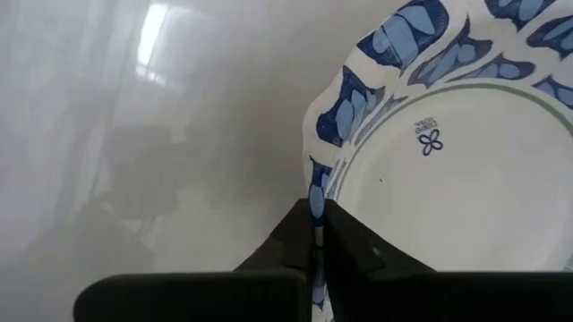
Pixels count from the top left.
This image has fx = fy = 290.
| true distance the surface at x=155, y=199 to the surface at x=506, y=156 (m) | 0.168 |
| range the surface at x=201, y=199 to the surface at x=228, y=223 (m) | 0.018 |
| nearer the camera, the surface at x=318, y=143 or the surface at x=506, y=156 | surface at x=318, y=143 |
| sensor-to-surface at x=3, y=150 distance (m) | 0.116 |
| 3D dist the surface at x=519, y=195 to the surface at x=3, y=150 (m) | 0.235 |
